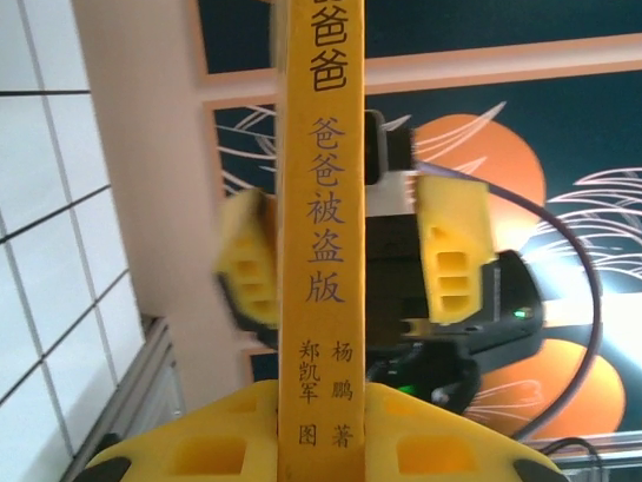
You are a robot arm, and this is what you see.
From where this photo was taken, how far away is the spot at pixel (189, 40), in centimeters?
I'd say 53.7cm.
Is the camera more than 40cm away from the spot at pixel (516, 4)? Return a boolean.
true
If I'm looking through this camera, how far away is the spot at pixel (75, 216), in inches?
It's about 17.0in away.
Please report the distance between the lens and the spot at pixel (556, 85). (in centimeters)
Somewhere near 58.4cm.
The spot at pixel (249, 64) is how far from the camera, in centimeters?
Maybe 55.6cm.
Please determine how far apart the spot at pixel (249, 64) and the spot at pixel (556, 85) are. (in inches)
Straight line: 15.0in.
